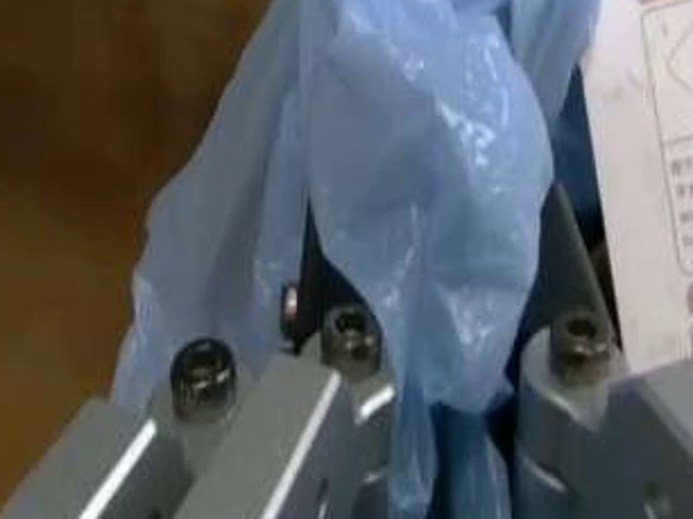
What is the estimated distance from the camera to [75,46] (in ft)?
3.824

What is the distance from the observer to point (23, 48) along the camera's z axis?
1.123m

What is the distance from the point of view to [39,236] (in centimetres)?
99.9

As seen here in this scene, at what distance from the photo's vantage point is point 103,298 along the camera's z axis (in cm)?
99.5

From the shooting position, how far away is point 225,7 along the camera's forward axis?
4.360 ft

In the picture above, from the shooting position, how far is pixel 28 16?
45.40 inches
